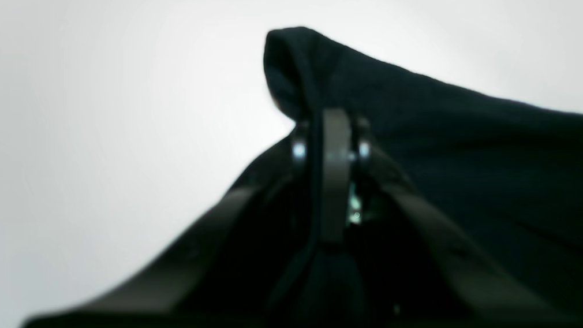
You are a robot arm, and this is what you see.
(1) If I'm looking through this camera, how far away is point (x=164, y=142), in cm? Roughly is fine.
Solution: ~14 centimeters
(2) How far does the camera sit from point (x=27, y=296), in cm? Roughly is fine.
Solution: ~13 centimeters
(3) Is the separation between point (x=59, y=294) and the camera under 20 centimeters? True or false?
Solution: true
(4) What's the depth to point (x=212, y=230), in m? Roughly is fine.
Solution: ~0.07 meters
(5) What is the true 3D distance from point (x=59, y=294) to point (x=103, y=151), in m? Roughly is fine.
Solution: ~0.06 meters
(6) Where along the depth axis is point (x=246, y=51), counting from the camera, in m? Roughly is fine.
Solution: ~0.15 meters
